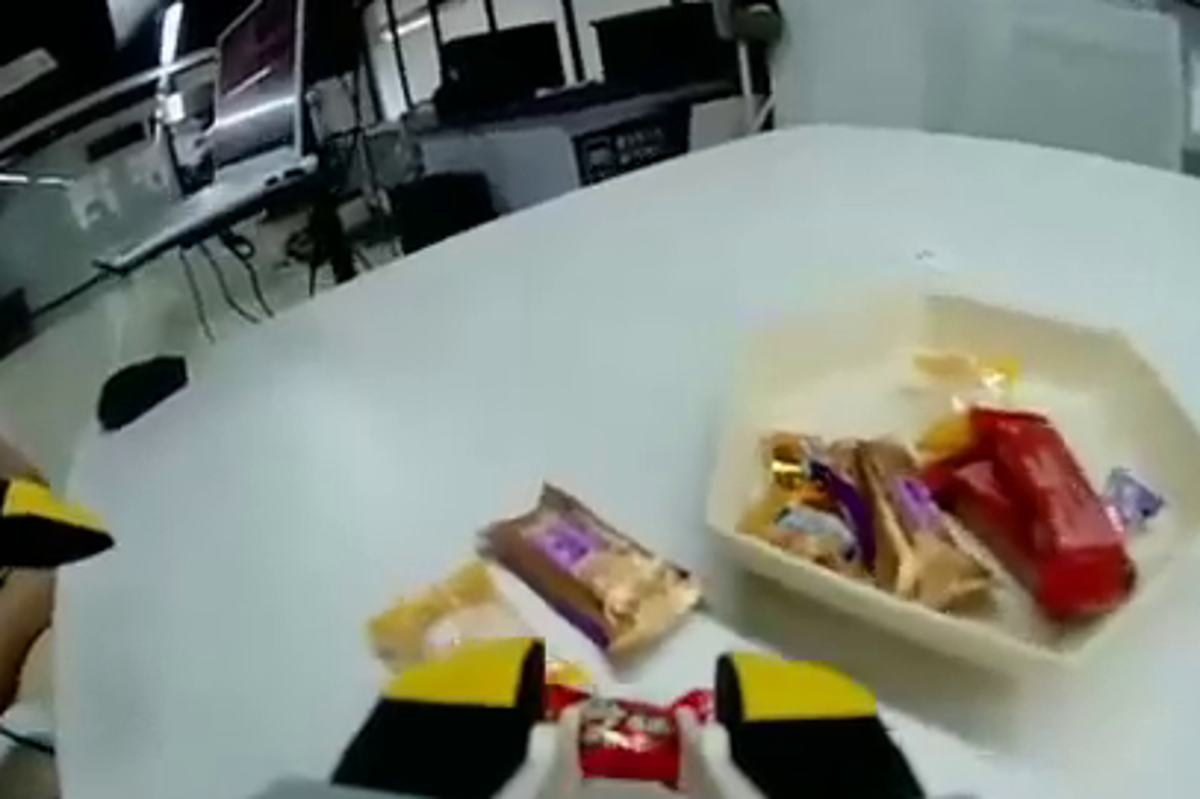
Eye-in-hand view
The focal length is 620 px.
grip width for the brown packet at pixel (614, 588)	1.4 inches
closest to lens, the cream hexagonal tray or the brown packet at pixel (614, 588)	the brown packet
